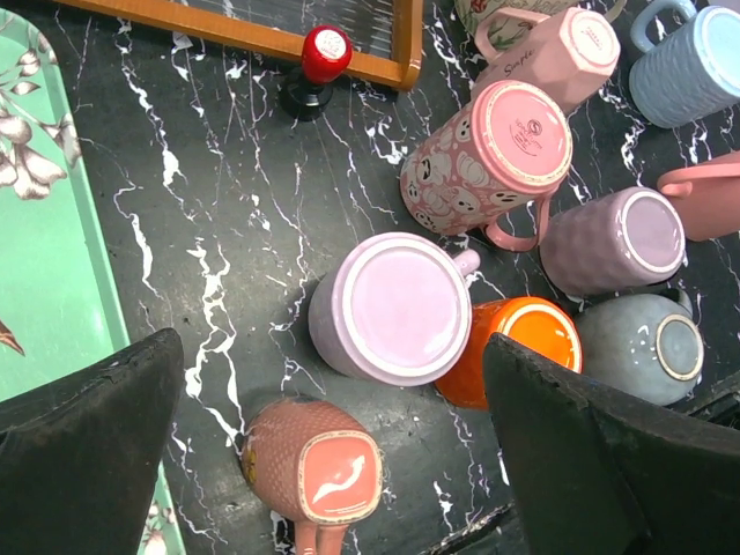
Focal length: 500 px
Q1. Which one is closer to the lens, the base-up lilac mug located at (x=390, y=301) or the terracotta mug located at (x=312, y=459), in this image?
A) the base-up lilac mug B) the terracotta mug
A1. B)

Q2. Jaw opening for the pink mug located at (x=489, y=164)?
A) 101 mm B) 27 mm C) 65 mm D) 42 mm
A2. A)

